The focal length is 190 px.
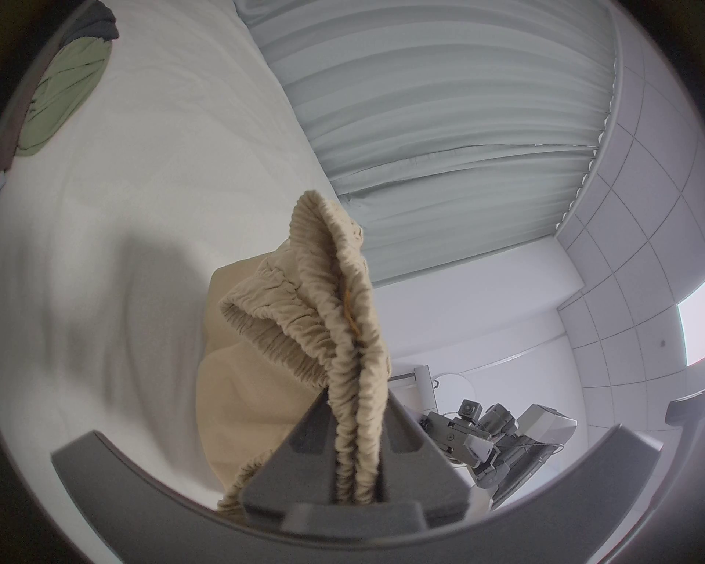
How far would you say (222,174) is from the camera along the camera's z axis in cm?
25.1

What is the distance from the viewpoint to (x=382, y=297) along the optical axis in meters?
2.233

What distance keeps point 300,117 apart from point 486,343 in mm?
2897

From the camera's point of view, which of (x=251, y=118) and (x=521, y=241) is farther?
(x=521, y=241)

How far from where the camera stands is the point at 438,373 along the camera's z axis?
2.137 meters

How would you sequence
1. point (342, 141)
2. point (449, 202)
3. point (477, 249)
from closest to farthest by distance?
point (342, 141) → point (449, 202) → point (477, 249)

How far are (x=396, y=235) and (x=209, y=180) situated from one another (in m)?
1.540

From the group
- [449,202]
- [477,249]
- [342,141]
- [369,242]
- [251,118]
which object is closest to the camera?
[251,118]

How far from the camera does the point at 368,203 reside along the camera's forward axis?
1.316m

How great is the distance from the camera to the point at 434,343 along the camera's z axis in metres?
2.057

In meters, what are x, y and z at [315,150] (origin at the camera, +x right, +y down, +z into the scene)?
(-0.217, -0.769, 0.969)

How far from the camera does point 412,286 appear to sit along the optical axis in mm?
2166

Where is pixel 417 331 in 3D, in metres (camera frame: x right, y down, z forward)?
(0.739, 0.561, 2.077)

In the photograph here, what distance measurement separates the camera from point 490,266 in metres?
1.948

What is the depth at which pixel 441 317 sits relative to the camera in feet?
6.643

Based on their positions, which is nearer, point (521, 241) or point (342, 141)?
point (342, 141)

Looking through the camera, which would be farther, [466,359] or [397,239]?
[466,359]

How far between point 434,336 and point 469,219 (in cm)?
128.6

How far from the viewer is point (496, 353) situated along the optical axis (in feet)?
6.637

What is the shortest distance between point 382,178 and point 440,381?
2.389 meters

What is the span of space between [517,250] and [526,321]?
994 millimetres

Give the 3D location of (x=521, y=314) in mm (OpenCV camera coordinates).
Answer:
(1915, 359, 1709)

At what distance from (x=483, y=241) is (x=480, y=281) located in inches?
18.50
